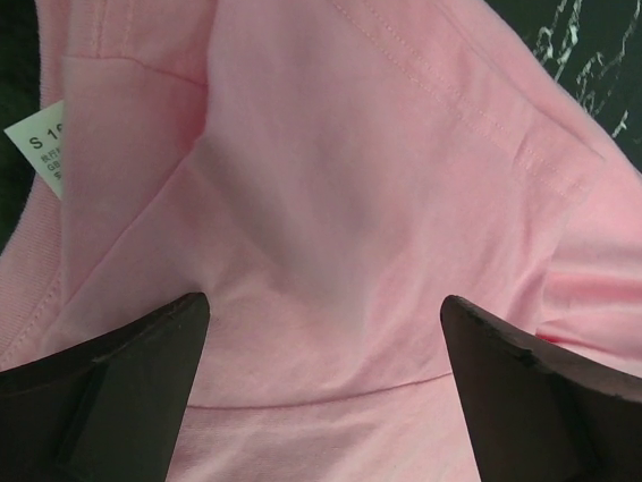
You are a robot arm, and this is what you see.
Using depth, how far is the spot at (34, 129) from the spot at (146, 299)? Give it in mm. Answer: Around 57 millimetres, point to point.
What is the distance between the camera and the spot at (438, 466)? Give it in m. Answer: Approximately 0.242 metres.
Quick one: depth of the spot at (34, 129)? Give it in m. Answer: Its depth is about 0.118 metres.
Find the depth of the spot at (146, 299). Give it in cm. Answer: About 14.0 centimetres from the camera.
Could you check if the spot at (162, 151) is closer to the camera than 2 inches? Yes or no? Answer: No
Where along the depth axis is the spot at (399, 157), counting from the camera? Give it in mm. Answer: That's 170 millimetres.
